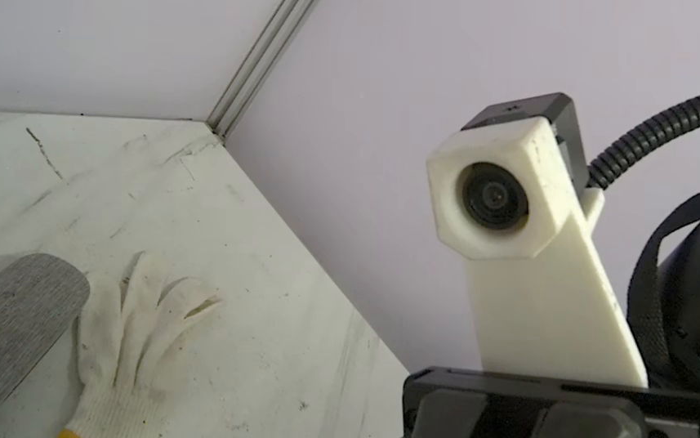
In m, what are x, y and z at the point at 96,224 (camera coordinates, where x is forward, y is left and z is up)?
(0.562, 0.243, -0.002)

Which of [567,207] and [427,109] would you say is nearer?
[567,207]

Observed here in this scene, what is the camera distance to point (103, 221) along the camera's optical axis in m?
0.570

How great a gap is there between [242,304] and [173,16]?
0.338m

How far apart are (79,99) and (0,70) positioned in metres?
0.101

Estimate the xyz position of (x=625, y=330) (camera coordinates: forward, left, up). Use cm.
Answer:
(15.0, -7.7, -2.9)

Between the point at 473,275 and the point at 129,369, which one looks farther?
the point at 129,369

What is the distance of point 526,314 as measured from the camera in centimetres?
16.1

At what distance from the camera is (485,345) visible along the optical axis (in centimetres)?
17.5

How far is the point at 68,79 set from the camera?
0.641m

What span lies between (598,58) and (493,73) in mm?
129

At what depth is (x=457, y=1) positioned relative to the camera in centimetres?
70.1

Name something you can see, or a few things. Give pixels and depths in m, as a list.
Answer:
- white work glove (135, 366): 0.467 m

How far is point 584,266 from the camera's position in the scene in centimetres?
14.7

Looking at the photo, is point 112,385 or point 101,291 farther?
point 101,291

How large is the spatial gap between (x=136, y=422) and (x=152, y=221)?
234 mm

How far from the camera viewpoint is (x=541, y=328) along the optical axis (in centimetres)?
16.0

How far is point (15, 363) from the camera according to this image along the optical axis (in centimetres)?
38.4
